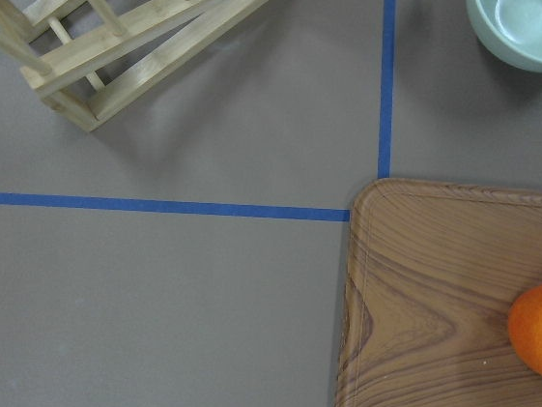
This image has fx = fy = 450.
* **pixel [128, 238] distance from viewpoint (cm):** 38
* **measured depth of pixel [80, 96] (cm):** 39
* **pixel [206, 182] distance from pixel [444, 396] (cm):** 25
* **pixel [444, 396] depth estimate (cm):** 34
